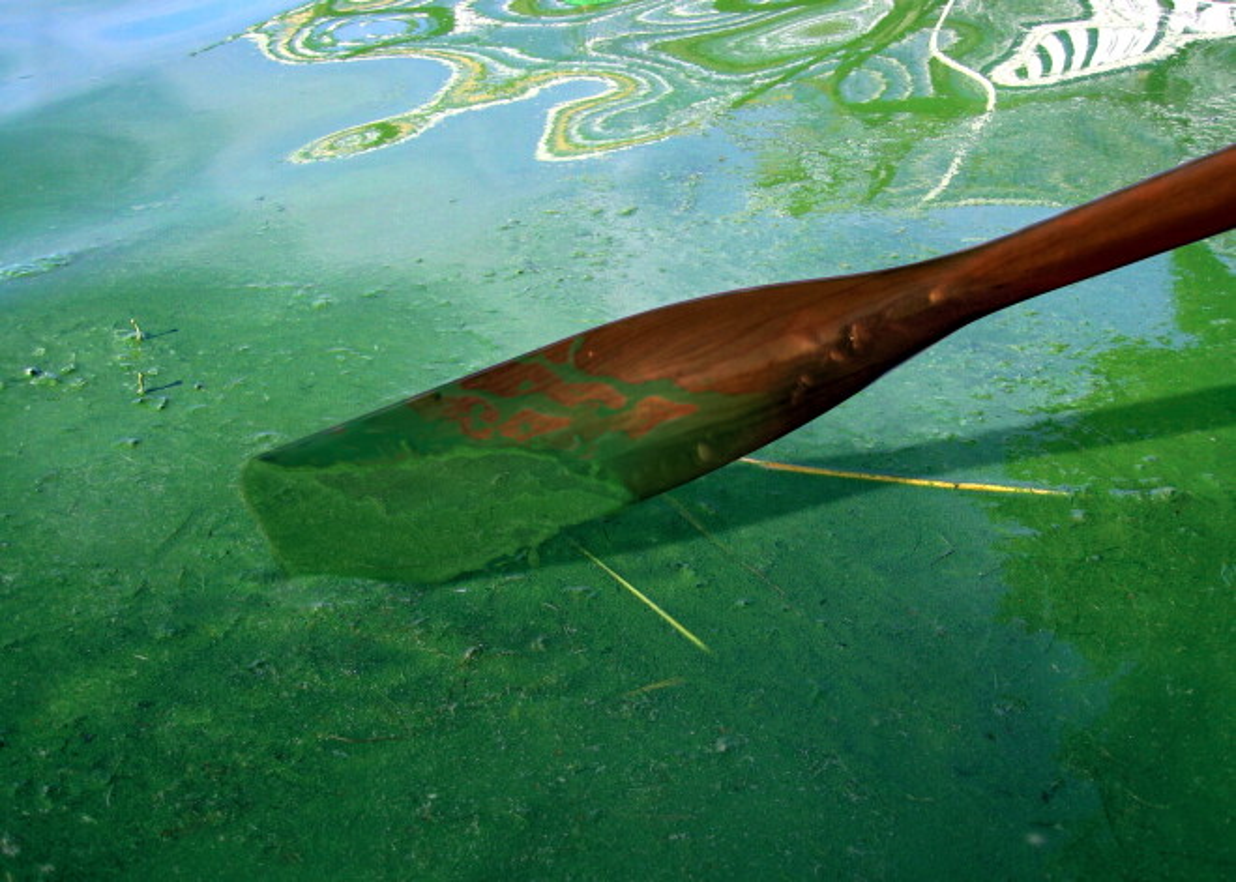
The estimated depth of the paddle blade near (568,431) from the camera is 991 mm.
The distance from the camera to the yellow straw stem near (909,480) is 1089 mm.
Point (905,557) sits 1015 mm from the camera.
